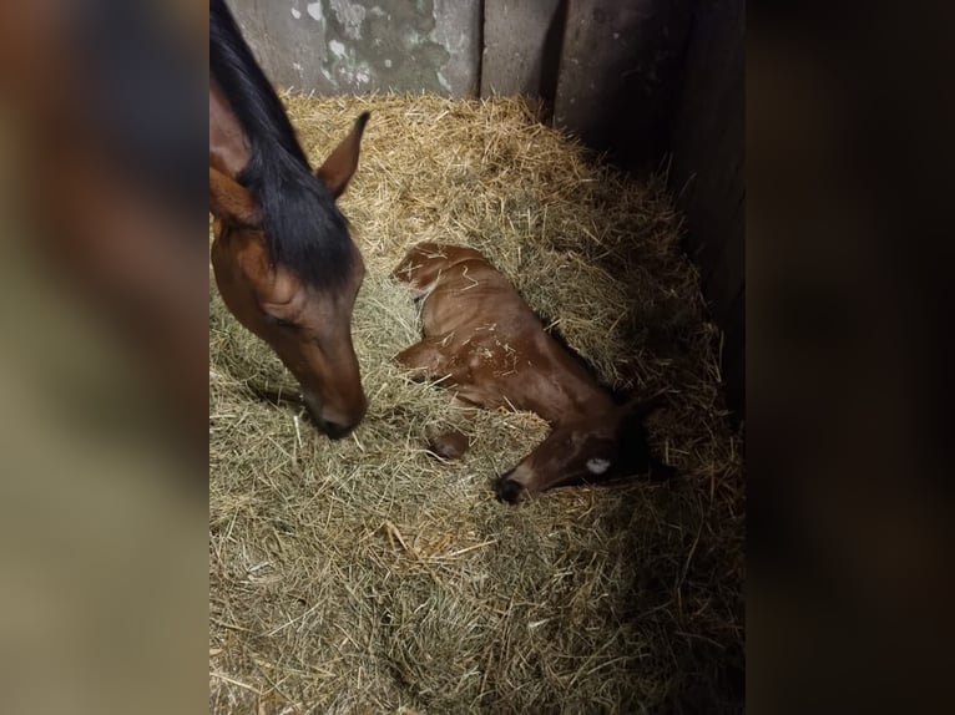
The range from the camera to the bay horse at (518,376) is 2.61 metres.
